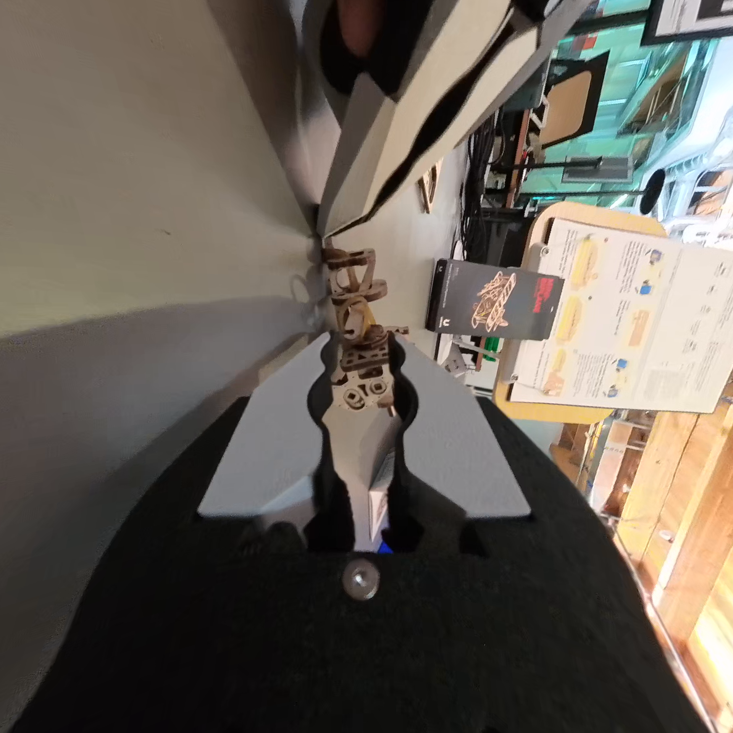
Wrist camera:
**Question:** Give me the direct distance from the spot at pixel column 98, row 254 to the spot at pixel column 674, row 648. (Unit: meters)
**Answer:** 5.775 m or so.

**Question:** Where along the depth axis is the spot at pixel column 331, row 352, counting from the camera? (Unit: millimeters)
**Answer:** Roughly 122 mm from the viewpoint.

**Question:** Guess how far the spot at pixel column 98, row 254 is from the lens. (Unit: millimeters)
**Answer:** 70 mm, roughly.

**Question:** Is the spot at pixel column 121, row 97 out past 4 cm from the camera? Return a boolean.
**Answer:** true

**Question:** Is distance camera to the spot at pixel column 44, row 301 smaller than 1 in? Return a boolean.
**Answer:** false

